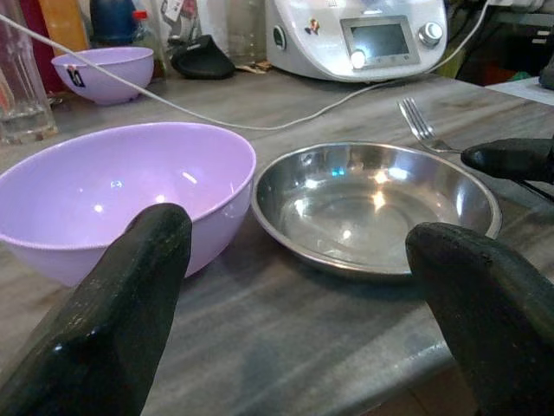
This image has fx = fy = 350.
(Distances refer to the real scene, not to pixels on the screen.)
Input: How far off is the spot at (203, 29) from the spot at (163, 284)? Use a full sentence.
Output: Measured in 3D, the distance from the spot at (163, 284) to the spot at (203, 29) is 64.4 cm.
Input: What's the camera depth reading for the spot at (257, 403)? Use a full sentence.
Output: The spot at (257, 403) sits 14.4 cm from the camera.
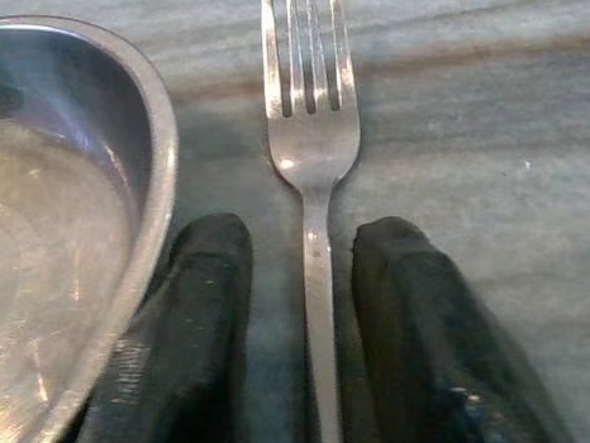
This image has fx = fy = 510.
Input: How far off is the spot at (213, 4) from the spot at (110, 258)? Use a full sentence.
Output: Measured in 3D, the distance from the spot at (110, 258) to the spot at (213, 4) is 9.8 cm.
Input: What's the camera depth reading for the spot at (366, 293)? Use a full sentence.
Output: The spot at (366, 293) sits 8.8 cm from the camera.
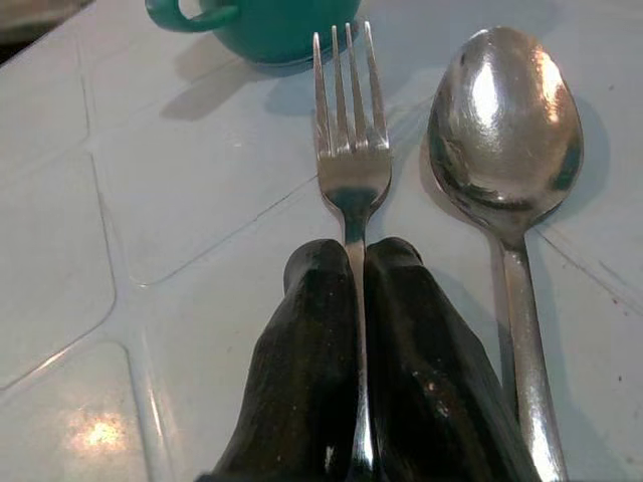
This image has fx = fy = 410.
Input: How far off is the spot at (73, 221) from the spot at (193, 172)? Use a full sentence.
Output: Measured in 3D, the distance from the spot at (193, 172) to the spot at (73, 221) is 4.7 cm.
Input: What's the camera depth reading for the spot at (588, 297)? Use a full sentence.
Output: The spot at (588, 297) sits 8.9 cm from the camera.
